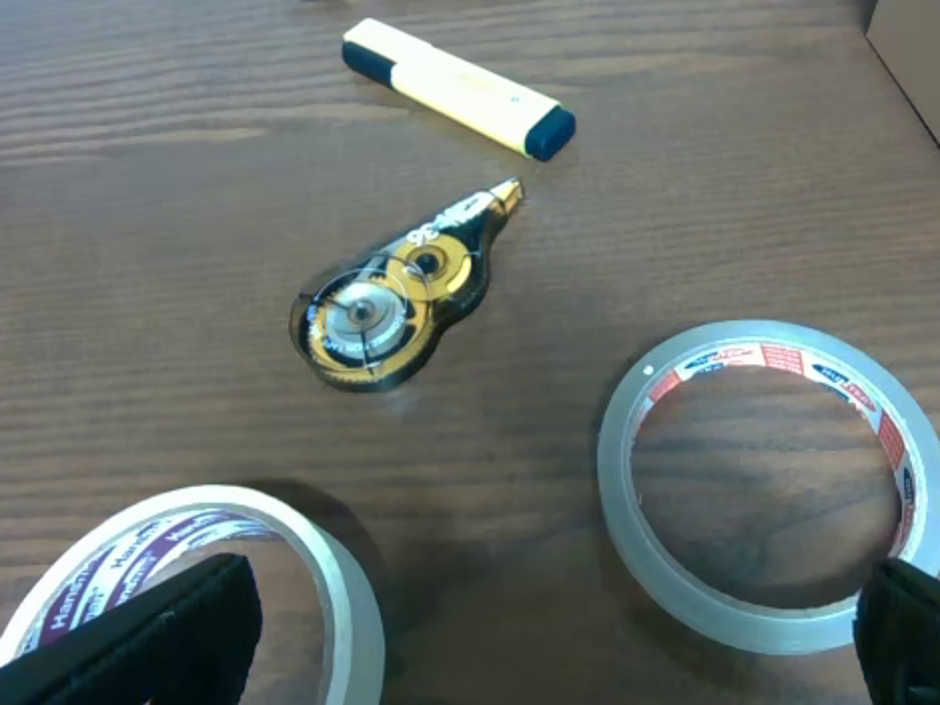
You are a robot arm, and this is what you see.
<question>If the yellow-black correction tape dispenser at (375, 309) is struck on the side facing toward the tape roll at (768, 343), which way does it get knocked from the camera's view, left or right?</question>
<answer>left</answer>
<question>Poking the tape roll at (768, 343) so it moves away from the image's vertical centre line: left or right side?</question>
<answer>left</answer>
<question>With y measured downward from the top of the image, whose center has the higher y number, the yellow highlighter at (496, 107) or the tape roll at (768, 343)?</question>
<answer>the tape roll</answer>
